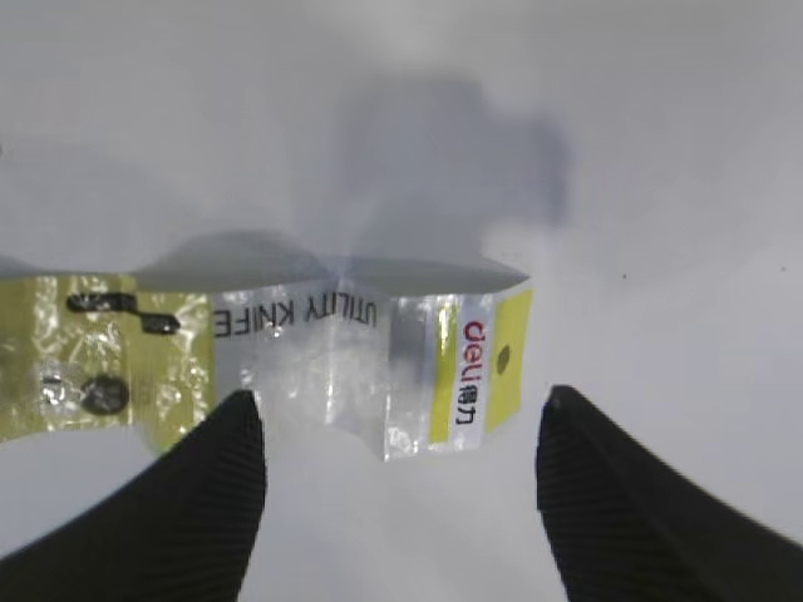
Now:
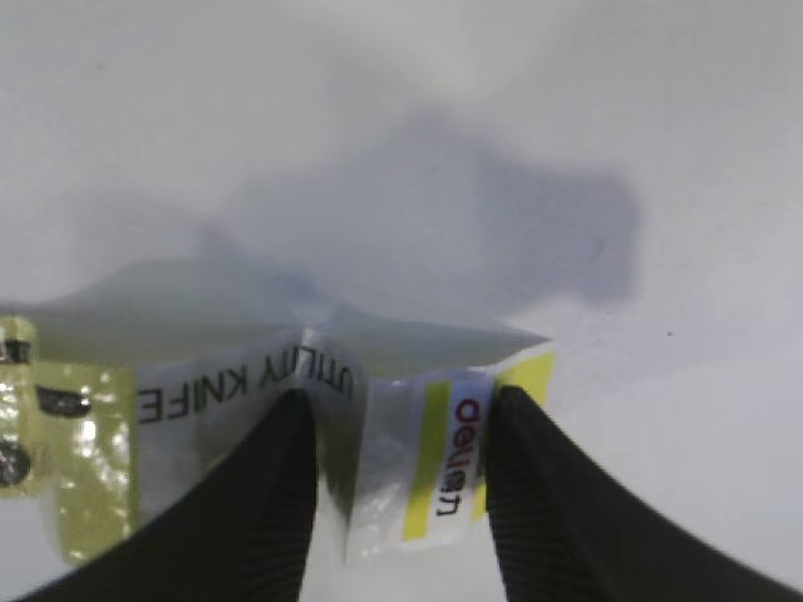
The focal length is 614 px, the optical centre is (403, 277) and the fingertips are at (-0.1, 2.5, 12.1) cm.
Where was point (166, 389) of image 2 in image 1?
[233, 311]
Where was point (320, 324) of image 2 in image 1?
[348, 271]
